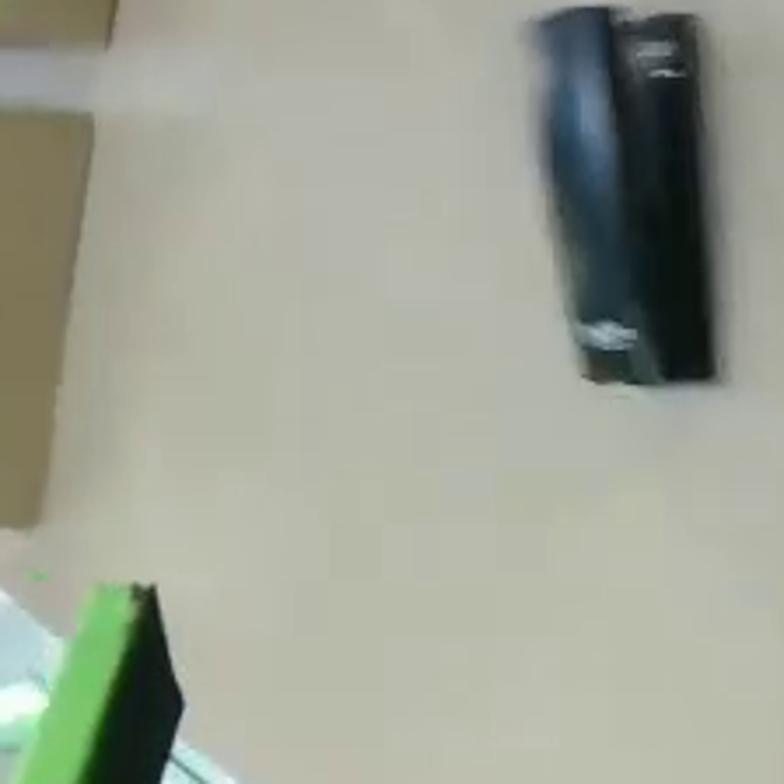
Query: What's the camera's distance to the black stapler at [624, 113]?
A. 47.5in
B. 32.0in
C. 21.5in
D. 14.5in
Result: D.
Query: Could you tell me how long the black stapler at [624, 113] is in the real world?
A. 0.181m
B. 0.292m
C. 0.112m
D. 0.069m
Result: C.
